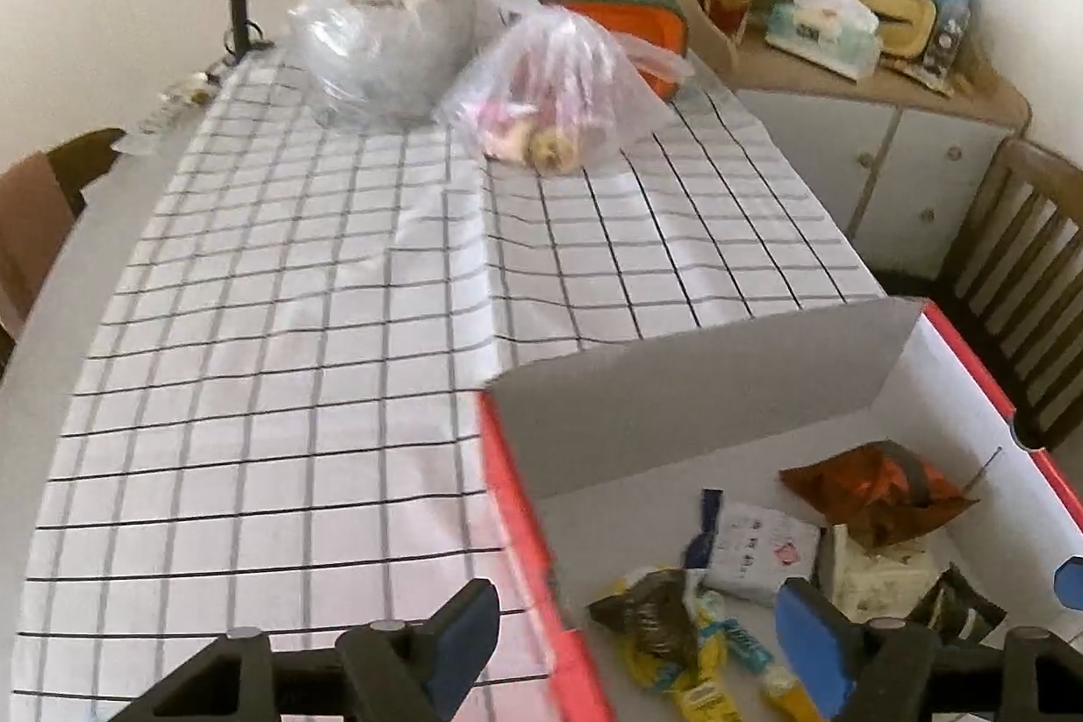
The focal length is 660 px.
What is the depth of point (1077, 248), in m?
0.862
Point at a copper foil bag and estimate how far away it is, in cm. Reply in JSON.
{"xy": [874, 485], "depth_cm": 33.5}
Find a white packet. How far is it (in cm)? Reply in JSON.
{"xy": [761, 547], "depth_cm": 35.9}
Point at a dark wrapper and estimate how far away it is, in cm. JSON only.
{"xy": [656, 614], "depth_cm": 29.5}
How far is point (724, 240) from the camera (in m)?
0.559
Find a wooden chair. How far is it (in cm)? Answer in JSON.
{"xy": [1057, 290], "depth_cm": 91.7}
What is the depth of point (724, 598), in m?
0.350
